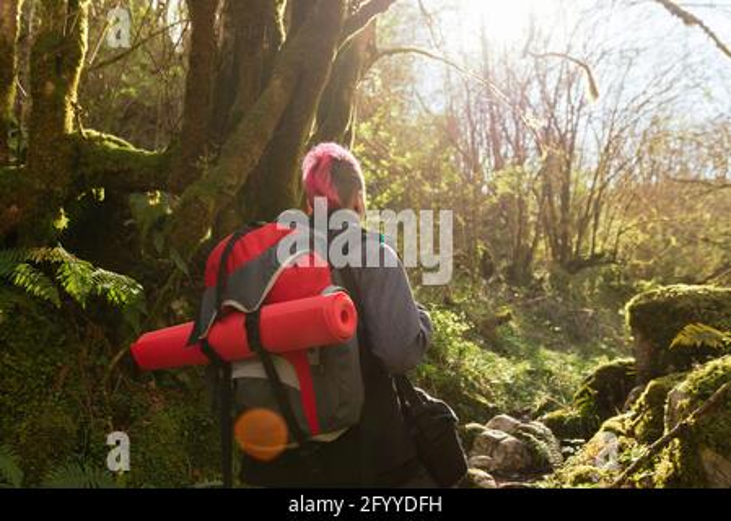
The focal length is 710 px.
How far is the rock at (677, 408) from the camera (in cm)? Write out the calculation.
Edge pixels: (675, 386), (675, 427)
Actual size ≈ 24.8 cm
Apparent size = 427 − 386 = 41 px
Distance = focal length × actual size ÷ apparent size = 710 × 24.8 ÷ 41 = 429.5 cm
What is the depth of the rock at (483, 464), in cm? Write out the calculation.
Edge pixels: (467, 459), (494, 465)
Actual size ≈ 27.5 cm
Apparent size = √((494 − 467)² + (465 − 459)²) = 28 px
Distance = focal length × actual size ÷ apparent size = 710 × 27.5 ÷ 28 = 697.3 cm
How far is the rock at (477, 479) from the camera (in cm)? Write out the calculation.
Edge pixels: (460, 484), (498, 485)
Actual size ≈ 30.7 cm
Apparent size = √((498 − 460)² + (485 − 484)²) = 38 px
Distance = focal length × actual size ÷ apparent size = 710 × 30.7 ÷ 38 = 573.6 cm
